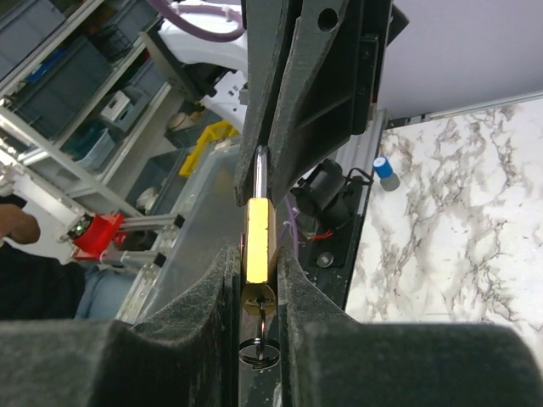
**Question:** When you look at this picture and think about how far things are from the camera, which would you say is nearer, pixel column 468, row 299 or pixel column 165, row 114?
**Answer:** pixel column 468, row 299

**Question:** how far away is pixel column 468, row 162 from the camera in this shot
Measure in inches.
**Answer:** 24.2

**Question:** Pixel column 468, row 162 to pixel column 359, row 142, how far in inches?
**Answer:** 9.1

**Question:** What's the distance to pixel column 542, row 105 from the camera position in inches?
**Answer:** 23.7

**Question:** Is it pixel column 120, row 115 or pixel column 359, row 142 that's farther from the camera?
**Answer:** pixel column 120, row 115

